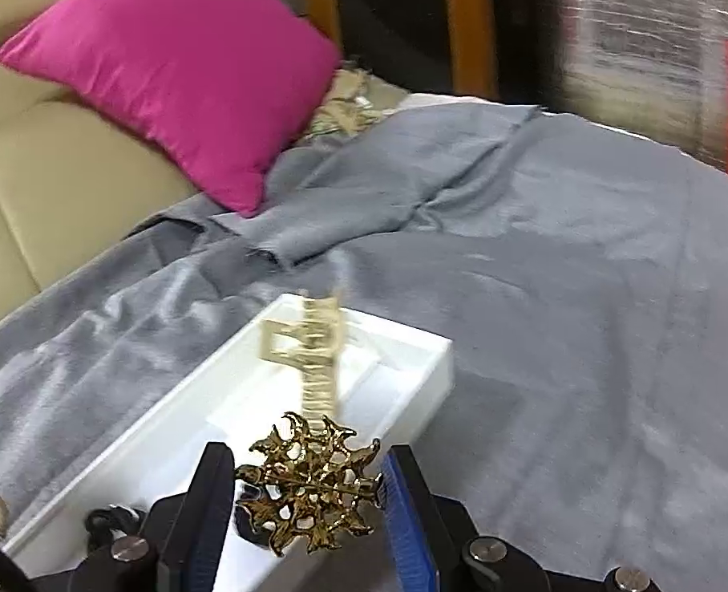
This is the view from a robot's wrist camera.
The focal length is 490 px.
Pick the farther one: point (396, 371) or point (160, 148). Point (160, 148).
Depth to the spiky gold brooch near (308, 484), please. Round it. It's about 12cm away.
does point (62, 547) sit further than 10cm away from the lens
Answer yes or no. yes
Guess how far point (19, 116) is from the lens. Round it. Maybe 49cm.
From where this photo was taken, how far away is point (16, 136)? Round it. Close to 47cm.
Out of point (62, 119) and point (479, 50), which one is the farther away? Point (479, 50) is the more distant one.
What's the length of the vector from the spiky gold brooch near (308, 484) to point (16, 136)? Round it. It comes to 59cm.
